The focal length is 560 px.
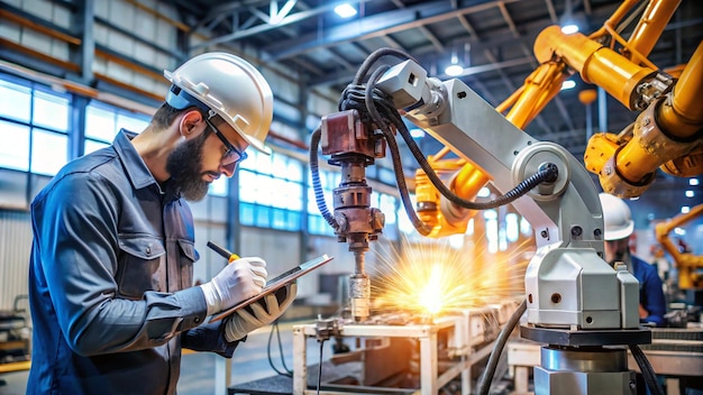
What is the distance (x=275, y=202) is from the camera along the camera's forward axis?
45.9 feet

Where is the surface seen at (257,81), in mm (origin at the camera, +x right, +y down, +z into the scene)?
(-327, -406, 1966)

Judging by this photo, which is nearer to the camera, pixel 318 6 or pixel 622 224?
pixel 622 224

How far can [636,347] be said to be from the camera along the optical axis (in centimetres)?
162

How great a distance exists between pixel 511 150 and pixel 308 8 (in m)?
9.38

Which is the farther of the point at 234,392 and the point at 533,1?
the point at 533,1

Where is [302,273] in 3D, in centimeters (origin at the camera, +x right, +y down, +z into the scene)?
(-15, 24, 175)

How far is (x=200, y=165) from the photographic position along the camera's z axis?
5.97ft

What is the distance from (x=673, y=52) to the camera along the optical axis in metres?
12.0

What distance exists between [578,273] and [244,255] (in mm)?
11893

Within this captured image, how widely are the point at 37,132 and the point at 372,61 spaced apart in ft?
28.5

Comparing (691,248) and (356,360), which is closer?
(356,360)

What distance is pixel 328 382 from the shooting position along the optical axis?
9.78 feet

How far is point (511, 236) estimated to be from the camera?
9031mm

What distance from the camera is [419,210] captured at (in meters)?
2.89

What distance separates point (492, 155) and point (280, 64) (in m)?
12.4

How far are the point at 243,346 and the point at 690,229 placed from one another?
22.9 feet

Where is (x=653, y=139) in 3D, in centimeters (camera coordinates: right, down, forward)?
(106, -20, 198)

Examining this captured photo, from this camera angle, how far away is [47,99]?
905 cm

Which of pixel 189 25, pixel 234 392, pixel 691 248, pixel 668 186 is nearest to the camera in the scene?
pixel 234 392

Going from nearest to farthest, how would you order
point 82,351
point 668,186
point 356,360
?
point 82,351, point 356,360, point 668,186

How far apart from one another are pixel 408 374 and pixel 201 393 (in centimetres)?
253

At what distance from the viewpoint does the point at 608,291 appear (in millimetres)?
1577
